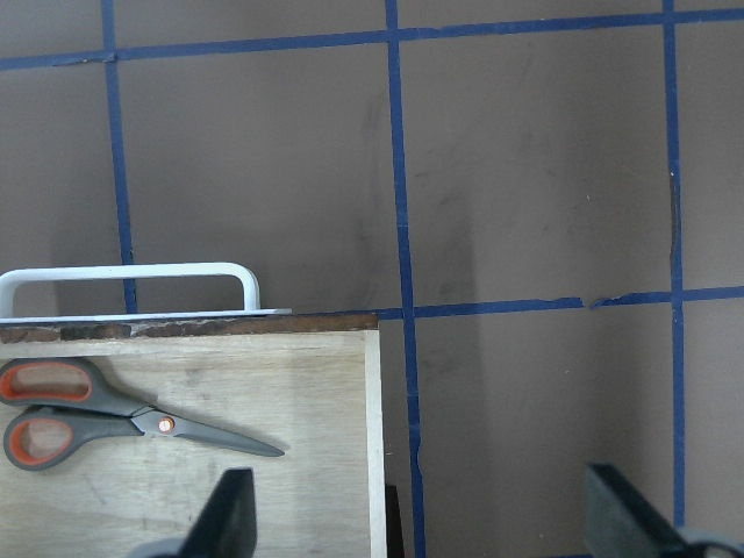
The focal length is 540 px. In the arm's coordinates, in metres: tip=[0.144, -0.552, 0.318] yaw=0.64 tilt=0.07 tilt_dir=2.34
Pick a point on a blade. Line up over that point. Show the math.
Blade: pixel (154, 421)
Where the gripper would land: (392, 337)
Offset right in the image ≈ -0.164 m
Offset up in the image ≈ -0.039 m
Image right, in the arm's axes = (cos(yaw), sin(yaw)) = (cos(0.64), sin(0.64)) = (0.802, 0.597)
Image up, in the arm's axes = (-sin(yaw), cos(yaw)) = (-0.597, 0.802)
Move = offset right × image right + offset up × image up = -0.164 × (0.802, 0.597) + (-0.039) × (-0.597, 0.802) = (-0.108, -0.129) m
Goal = tip + move = (0.144, -0.552) + (-0.108, -0.129) = (0.036, -0.681) m
Length of the move = √((-0.108)² + (-0.129)²) = 0.168 m
Lined up to begin with (within 0.02 m)? 0.168 ≥ 0.02, so no
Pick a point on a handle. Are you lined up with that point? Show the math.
Handle: pixel (12, 279)
Where the gripper would land: (392, 337)
Offset right in the image ≈ -0.239 m
Offset up in the image ≈ 0.059 m
Image right, in the arm's axes = (cos(yaw), sin(yaw)) = (cos(0.64), sin(0.64)) = (0.802, 0.597)
Image up, in the arm's axes = (-sin(yaw), cos(yaw)) = (-0.597, 0.802)
Move = offset right × image right + offset up × image up = -0.239 × (0.802, 0.597) + 0.059 × (-0.597, 0.802) = (-0.227, -0.095) m
Goal = tip + move = (0.144, -0.552) + (-0.227, -0.095) = (-0.083, -0.647) m
Length of the move = √((-0.227)² + (-0.095)²) = 0.246 m
Lined up (within 0.02 m)? 0.246 ≥ 0.02, so no
